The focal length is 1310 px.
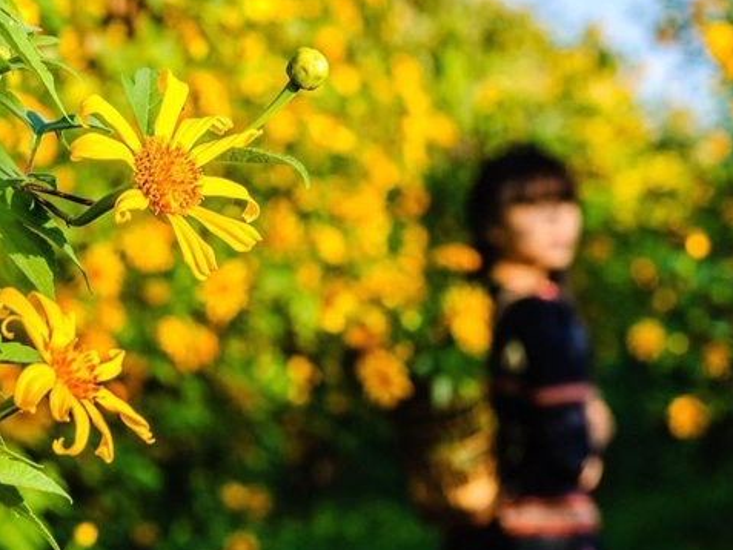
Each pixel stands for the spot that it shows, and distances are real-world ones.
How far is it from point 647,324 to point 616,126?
1275 millimetres

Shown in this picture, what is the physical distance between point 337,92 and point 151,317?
81 cm

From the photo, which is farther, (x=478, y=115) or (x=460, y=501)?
(x=478, y=115)

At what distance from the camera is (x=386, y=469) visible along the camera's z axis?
7.01 metres

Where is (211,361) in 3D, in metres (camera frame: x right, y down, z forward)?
(-0.36, 0.20, 3.08)

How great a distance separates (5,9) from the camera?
26.4 inches

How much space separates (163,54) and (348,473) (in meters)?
5.10

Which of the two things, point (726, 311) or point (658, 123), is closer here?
point (726, 311)

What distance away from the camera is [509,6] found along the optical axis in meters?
10.6

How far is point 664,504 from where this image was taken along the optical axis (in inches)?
247

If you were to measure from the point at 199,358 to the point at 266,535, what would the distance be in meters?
1.84

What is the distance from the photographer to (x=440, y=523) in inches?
92.6

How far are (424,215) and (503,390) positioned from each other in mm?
2235

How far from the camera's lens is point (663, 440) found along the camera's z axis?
6792 mm

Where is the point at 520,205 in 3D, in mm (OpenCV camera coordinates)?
(291, -132, 2469)

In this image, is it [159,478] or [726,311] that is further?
[726,311]

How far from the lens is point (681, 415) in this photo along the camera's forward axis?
14.1ft

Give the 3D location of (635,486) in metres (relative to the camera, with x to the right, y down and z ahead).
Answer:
(1.41, 1.11, 6.80)

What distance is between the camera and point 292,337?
11.9 ft

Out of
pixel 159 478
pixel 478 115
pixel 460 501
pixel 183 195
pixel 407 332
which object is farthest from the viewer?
pixel 478 115

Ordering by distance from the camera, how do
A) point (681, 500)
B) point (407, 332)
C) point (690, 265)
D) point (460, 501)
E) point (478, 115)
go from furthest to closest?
point (681, 500) > point (478, 115) > point (690, 265) > point (407, 332) > point (460, 501)

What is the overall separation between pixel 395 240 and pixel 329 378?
66 cm

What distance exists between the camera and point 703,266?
417 centimetres
